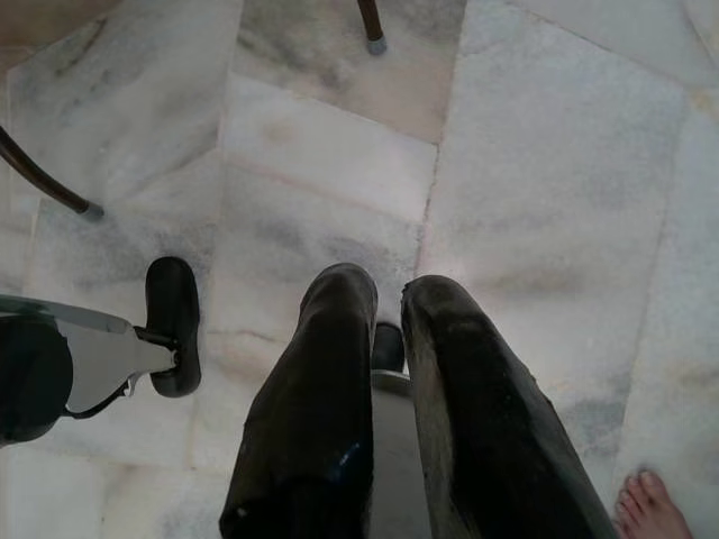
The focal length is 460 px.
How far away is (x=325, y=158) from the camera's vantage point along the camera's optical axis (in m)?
0.637

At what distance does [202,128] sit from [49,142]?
0.222 m

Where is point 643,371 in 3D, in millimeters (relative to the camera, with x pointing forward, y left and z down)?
(639, -408, 152)

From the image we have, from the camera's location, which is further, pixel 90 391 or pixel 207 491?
pixel 207 491

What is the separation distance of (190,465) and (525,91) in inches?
28.15

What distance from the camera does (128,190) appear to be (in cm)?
64.5

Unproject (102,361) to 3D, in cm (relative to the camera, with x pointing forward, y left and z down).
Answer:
(41.4, 23.4, 8.9)

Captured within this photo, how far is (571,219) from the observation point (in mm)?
634

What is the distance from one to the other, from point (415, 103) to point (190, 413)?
0.546 meters

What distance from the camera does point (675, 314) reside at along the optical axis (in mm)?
636

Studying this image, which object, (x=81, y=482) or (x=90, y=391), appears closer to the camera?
(x=90, y=391)

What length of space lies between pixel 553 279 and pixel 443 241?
165 millimetres

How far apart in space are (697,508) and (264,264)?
27.79 inches

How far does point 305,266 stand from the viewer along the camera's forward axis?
641mm

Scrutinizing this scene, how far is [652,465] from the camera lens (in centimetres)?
64.1

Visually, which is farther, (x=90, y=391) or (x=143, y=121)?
(x=143, y=121)

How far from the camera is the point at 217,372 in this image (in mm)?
647

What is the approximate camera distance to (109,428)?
653 millimetres

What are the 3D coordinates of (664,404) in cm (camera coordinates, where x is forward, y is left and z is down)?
(63.9, -43.8, 20.1)

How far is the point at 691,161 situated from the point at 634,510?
49.6cm

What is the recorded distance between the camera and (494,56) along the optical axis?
0.628 meters
